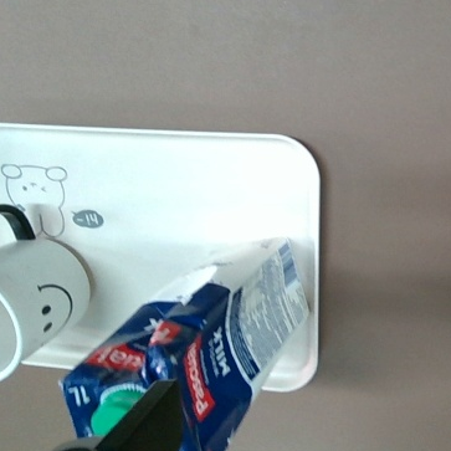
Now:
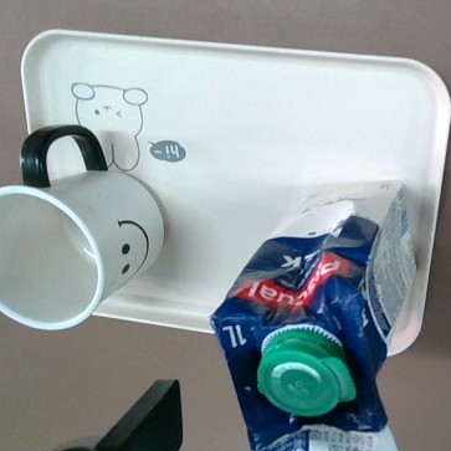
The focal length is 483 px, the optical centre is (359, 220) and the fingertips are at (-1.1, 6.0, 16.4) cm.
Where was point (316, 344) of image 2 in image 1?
[133, 401]
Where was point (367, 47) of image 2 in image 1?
[243, 126]
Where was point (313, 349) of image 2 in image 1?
[129, 406]
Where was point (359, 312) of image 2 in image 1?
[169, 375]
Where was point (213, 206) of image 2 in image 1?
[131, 264]
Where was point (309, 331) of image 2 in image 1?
[131, 390]
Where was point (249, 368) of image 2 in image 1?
[90, 421]
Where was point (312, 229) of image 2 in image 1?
[180, 293]
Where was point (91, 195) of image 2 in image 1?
[12, 266]
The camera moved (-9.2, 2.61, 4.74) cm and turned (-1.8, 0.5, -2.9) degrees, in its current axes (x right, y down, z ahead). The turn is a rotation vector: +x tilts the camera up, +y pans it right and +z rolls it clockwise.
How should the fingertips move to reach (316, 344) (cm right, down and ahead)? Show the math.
Same point in image 1: (133, 401)
Lens distortion: small
With the camera's turn undone = (133, 401) rotated by (1.8, -0.5, 2.9) degrees = (122, 373)
Shift in x = 122 - 316 = -194 px
Pixels from centre = 122 - 359 = -237 px
Depth = (focal length · move right - pixels from centre · move ahead) / shift = (483 · (-9.2) - (-237) · 4.74) / (-194) = (-4443.6 - (-1123.38)) / (-194) = -3320.22 / (-194) = 17.1 cm
Right of the camera = (x - centre x) · depth / focal length = (316 - 359) · 17.1 / 483 = -1.5 cm
Down from the camera = (y - centre y) · depth / focal length = (344 - 220) · 17.1 / 483 = 4.4 cm
From the fingertips = (right, down, depth) - fingertips = (-1.5, 4.4, 17.1) - (-1.1, 6.0, 16.4) = (-0.4, -1.6, 0.7) cm
Would closing now pinch that exact spot? maybe
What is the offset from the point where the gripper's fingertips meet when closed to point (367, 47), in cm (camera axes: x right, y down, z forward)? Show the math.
Same point in image 1: (243, 126)
Lens distortion: small
With the camera's turn undone = (243, 126) rotated by (1.8, -0.5, 2.9) degrees = (243, 104)
Shift in x = 243 - 367 = -124 px
Pixels from centre = 243 - 359 = -116 px
Depth = (focal length · move right - pixels from centre · move ahead) / shift = (483 · (-9.2) - (-116) · 4.74) / (-124) = (-4443.6 - (-549.84)) / (-124) = -3893.76 / (-124) = 31.4 cm
Right of the camera = (x - centre x) · depth / focal length = (367 - 359) · 31.4 / 483 = 0.5 cm
Down from the camera = (y - centre y) · depth / focal length = (47 - 220) · 31.4 / 483 = -11.2 cm
From the fingertips = (right, down, depth) - fingertips = (0.5, -11.2, 31.4) - (-1.1, 6.0, 16.4) = (1.6, -17.2, 15.0) cm
Would closing now pinch that exact spot? no
